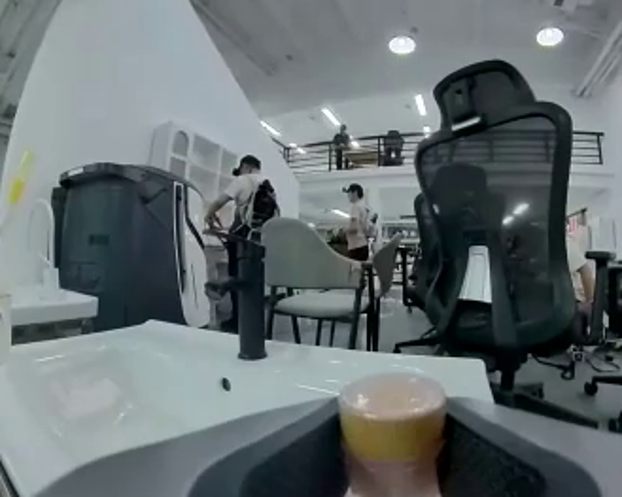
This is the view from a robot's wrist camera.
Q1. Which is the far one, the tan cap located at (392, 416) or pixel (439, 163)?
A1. Pixel (439, 163)

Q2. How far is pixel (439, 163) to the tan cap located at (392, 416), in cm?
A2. Around 88.7 cm

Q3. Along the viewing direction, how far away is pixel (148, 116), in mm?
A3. Around 2429 mm

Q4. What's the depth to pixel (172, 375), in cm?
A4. Around 38.0 cm

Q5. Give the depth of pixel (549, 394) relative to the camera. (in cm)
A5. Around 94.2 cm

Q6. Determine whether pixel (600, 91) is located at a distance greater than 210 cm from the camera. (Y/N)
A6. Y

